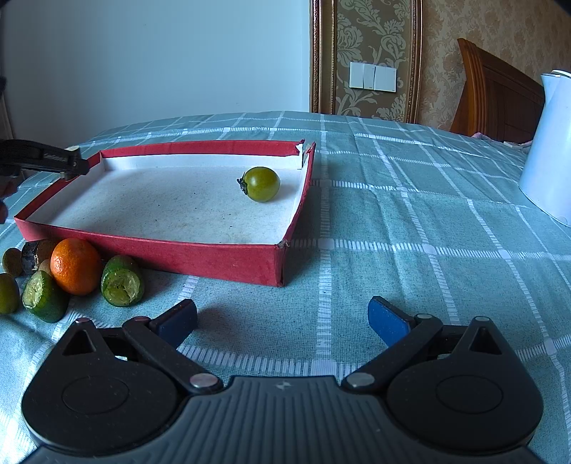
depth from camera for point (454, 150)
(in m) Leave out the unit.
0.418
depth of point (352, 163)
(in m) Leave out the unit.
0.328
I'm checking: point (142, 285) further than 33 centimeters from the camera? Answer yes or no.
No.
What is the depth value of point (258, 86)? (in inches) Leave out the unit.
30.1
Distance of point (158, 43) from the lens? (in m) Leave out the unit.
0.612
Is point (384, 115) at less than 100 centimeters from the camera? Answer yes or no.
Yes.
